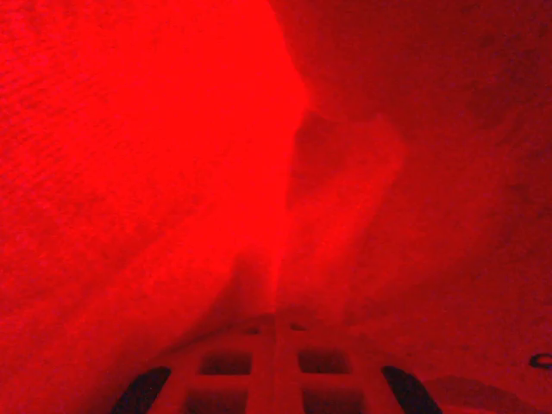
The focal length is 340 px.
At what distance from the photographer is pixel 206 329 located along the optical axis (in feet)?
0.252

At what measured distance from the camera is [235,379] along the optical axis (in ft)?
0.198

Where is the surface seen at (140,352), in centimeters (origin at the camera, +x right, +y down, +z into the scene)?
(-2.6, 2.9, 6.5)

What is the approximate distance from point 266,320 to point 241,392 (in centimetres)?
2.6

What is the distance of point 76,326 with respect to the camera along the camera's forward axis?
58 mm

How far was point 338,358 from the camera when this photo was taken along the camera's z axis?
7.1 cm

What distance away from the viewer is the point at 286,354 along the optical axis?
68 millimetres

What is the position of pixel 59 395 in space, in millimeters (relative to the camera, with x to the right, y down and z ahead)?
(-34, 30, 53)

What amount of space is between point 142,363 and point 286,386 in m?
0.029

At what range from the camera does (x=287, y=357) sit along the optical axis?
67 millimetres

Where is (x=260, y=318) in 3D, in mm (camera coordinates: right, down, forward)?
(-3, 29, 86)

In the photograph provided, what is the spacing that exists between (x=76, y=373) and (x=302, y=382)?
3.8 cm

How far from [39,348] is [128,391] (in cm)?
1.6

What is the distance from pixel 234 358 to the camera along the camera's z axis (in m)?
0.072

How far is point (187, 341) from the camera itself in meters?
0.074

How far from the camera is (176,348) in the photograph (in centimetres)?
7.1
